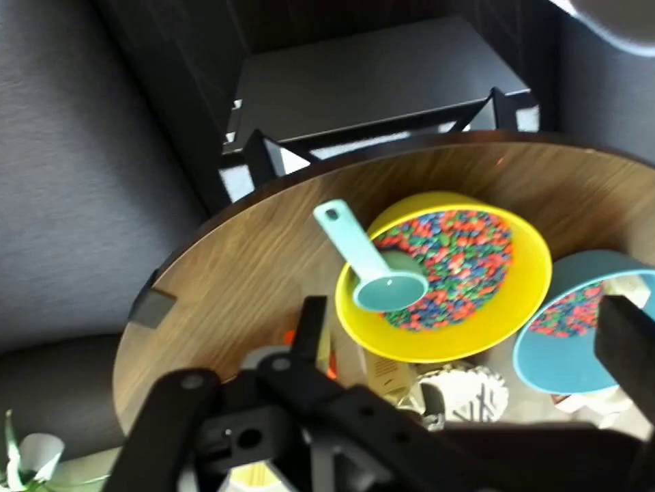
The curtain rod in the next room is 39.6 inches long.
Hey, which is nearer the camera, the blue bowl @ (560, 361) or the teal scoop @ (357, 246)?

the teal scoop

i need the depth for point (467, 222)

about 40.4 cm

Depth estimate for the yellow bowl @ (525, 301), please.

about 44.1 cm

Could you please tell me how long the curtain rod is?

The curtain rod is 39.6 inches long.

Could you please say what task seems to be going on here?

It looks as though small colourful pieces are being scooped or moved between containers, with a gripper close by.

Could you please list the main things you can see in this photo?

There are two bowls holding small colourful pieces, a scoop, a wooden table, grey upholstered surfaces and parts of a black gripper.

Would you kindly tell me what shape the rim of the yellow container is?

The rim of the yellow container is round.

